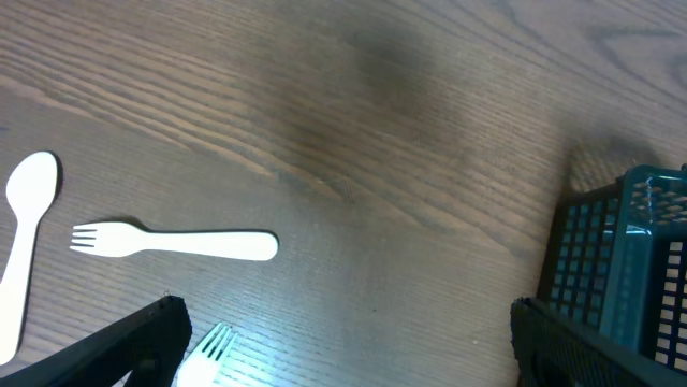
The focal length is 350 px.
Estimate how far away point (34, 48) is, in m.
0.290
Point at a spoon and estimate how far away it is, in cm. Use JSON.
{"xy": [26, 225], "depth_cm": 27.0}
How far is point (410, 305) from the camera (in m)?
0.299
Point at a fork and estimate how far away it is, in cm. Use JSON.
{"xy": [176, 244], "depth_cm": 28.1}
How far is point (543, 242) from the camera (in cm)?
32.3
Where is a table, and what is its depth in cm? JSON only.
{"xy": [349, 349], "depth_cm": 28.7}
